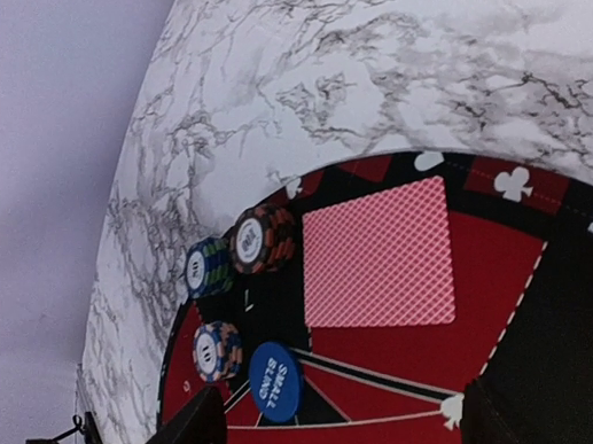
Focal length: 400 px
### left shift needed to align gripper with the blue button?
Yes

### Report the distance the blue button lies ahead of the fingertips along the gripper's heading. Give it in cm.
8cm

